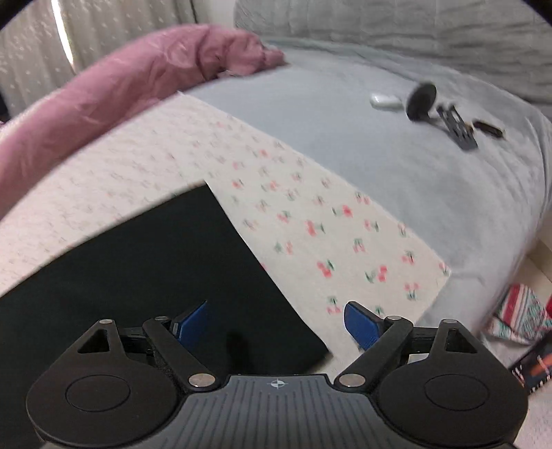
* **closer to camera (the sheet at <311, 225> vs the small white case at <385, 101>):** sheet
* **range to the point at <420, 350> (mm):** 77
* **the grey blanket at <397, 155> observed depth (mm):** 270
* **the point at <189, 53> depth estimate (mm):** 540
* **closest to lens, the point at <220, 51> or the pants at <138, 276>:** pants at <138, 276>
* **the point at <349, 32> z distance from camera (mm):** 624
* **Distance (the sheet at <311, 225>, the pants at <138, 276>) (mm):** 152
